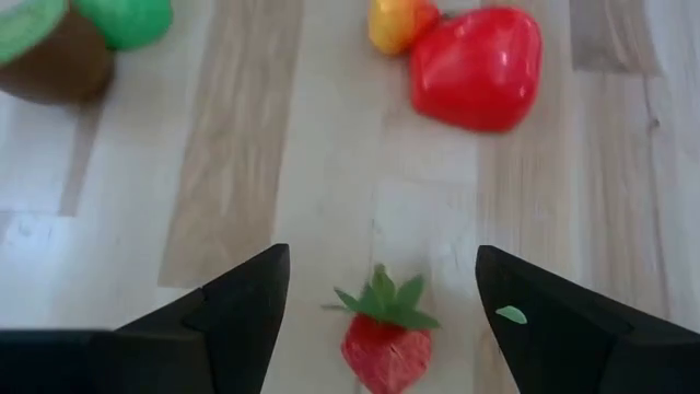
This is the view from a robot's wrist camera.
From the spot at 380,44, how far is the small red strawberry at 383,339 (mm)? 125
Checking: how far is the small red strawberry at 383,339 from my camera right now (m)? 0.122
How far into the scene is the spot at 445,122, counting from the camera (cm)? 16.0
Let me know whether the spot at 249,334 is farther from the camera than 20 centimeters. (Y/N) N
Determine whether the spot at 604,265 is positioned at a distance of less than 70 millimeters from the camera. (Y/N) N
